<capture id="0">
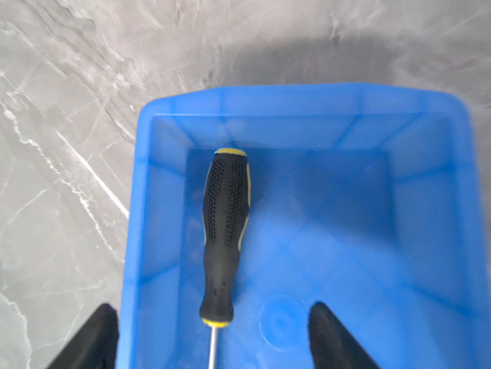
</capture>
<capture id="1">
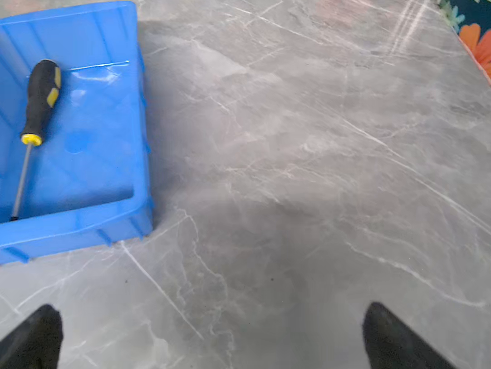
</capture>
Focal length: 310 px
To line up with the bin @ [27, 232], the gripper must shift left.
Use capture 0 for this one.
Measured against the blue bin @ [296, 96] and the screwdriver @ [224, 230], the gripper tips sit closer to the screwdriver.
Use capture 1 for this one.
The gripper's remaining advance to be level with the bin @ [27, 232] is 6.9 cm.
